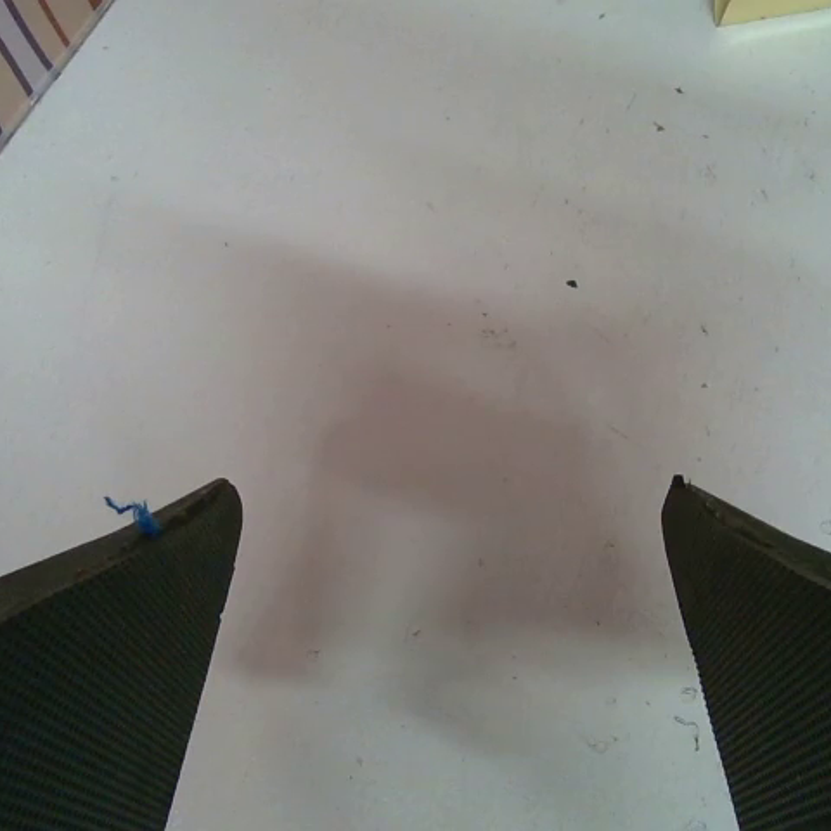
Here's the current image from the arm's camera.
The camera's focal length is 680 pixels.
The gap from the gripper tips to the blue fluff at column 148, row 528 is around 6.2 centimeters.
